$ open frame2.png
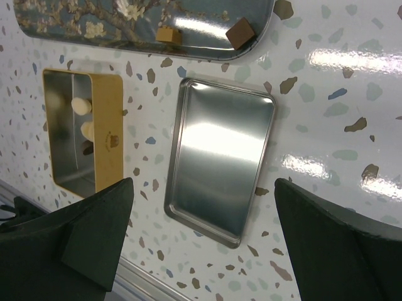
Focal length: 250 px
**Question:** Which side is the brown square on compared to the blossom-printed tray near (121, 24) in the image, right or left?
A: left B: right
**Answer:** B

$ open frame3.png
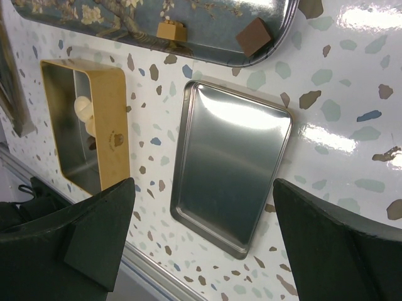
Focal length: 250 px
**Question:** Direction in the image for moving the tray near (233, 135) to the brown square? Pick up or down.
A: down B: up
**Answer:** B

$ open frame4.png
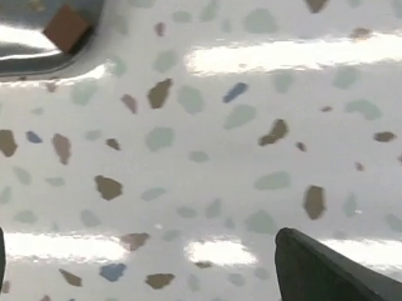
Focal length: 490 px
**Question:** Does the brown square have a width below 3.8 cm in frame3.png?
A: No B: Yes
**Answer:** B

